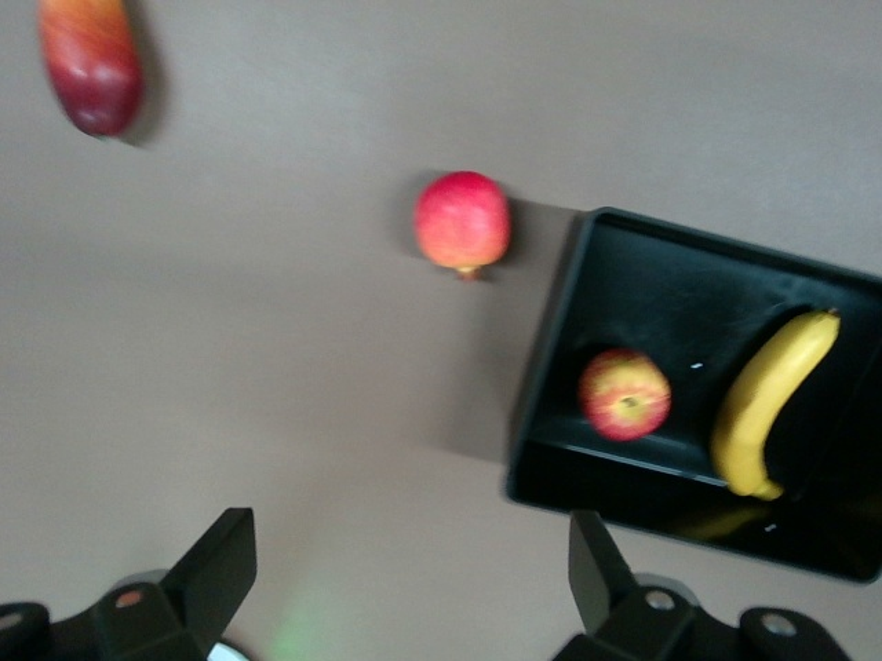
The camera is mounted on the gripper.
(1) Suppose the banana gets packed so it sits right over the pomegranate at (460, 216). In the photo, does the banana move left or right?
(A) left
(B) right
Solution: A
(2) Copying the photo's arrangement of the banana and the apple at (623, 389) onto a shelf, which side would the banana occupy, right or left?
(A) right
(B) left
Solution: A
(3) If things can only be pushed rightward in the camera's view, which of the apple or the pomegranate should be pushed to widen the gap between them?
(A) the apple
(B) the pomegranate
Solution: A
